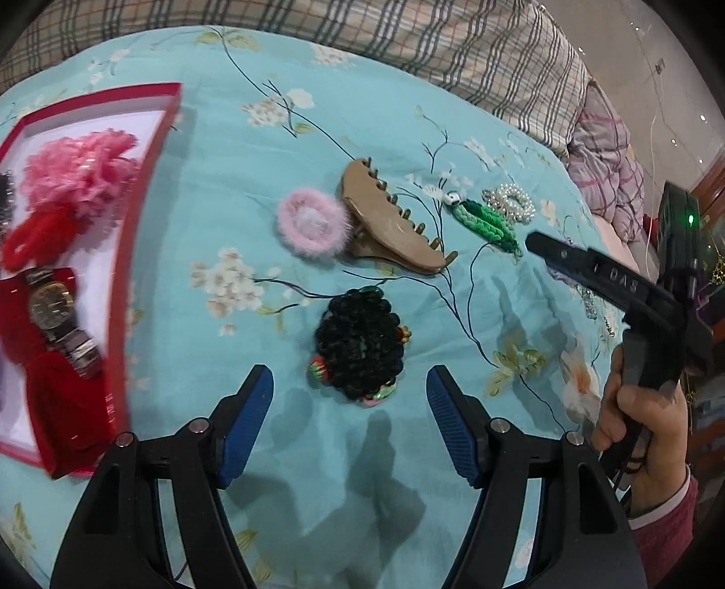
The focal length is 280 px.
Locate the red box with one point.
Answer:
(142,181)

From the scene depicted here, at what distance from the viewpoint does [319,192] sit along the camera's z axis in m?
0.179

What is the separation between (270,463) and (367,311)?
0.102 meters

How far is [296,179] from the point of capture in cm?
20.6

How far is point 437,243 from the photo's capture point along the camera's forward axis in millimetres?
197

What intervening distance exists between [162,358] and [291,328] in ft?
0.251

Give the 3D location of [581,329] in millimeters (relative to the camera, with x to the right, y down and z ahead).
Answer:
(262, 36, 234)

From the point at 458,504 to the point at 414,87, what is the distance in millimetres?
459

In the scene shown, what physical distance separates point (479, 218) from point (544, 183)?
0.243 m

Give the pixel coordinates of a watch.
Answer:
(59, 313)

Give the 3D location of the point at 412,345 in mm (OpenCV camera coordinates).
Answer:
(40, 31, 175)

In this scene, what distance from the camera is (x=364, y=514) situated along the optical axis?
0.396 feet

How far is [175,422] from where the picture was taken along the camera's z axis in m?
0.112

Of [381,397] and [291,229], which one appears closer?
[381,397]

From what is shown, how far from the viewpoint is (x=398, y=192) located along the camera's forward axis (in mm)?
233

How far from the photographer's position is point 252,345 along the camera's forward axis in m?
0.146

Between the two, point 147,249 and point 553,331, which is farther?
point 553,331

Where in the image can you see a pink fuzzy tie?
(311, 223)

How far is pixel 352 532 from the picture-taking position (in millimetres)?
114

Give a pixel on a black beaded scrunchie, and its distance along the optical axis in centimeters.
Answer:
(359,345), 15.5 centimeters
